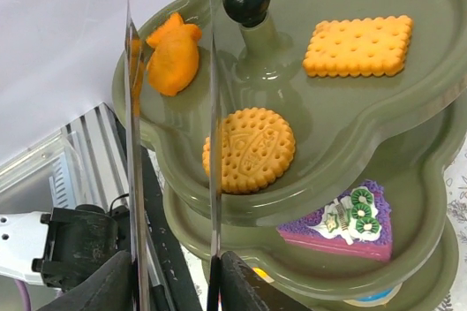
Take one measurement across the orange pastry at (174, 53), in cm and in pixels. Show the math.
Actual size ≈ 2.9 cm
Endpoints: (152, 52), (198, 56)
Apparent size = √((198 − 152)² + (56 − 52)²) = 46 px
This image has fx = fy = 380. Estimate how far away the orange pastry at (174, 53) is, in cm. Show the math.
Depth = focal length × actual size / apparent size = 380 × 2.9 / 46 = 24.0 cm
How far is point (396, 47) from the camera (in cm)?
18.0
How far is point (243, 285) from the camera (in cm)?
10.5
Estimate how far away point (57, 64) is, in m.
0.557
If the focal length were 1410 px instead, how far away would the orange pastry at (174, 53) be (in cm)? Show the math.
Depth = focal length × actual size / apparent size = 1410 × 2.9 / 46 = 88.9 cm
